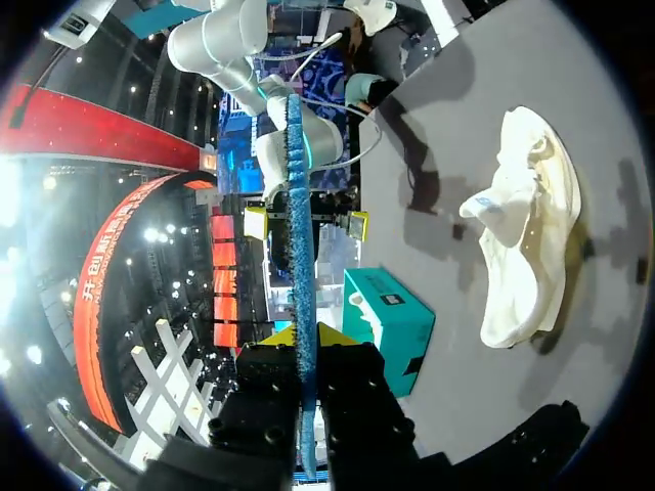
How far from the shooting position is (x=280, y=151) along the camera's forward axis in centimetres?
36.6

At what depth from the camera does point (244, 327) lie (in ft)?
21.265

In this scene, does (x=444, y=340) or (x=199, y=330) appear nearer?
(x=444, y=340)

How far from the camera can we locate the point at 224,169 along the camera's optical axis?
6.759 feet

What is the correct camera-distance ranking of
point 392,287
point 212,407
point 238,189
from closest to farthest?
point 392,287
point 238,189
point 212,407

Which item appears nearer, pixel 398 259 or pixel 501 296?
pixel 501 296

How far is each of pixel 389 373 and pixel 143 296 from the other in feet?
17.680

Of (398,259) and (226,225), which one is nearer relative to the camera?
(398,259)

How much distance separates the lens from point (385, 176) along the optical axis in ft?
2.294

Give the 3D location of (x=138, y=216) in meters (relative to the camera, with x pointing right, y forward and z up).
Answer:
(-4.010, 3.488, 0.632)

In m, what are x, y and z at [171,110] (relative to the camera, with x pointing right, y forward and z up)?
(-3.843, 3.764, 3.451)

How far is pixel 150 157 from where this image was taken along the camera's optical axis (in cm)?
322.9

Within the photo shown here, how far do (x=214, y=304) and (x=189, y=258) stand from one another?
1.687 m

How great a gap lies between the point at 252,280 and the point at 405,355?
6474mm

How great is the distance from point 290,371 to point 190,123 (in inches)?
273.80

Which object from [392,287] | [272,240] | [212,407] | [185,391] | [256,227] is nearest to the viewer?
[256,227]

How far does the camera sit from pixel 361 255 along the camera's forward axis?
1.022 m

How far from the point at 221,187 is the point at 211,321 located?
18.926ft

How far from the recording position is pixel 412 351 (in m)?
0.446

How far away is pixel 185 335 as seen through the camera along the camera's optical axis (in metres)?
4.724

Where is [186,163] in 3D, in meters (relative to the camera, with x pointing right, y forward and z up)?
(-3.503, 4.588, 2.142)

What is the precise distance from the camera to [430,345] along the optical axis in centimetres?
44.1

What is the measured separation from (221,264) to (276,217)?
662.8 centimetres
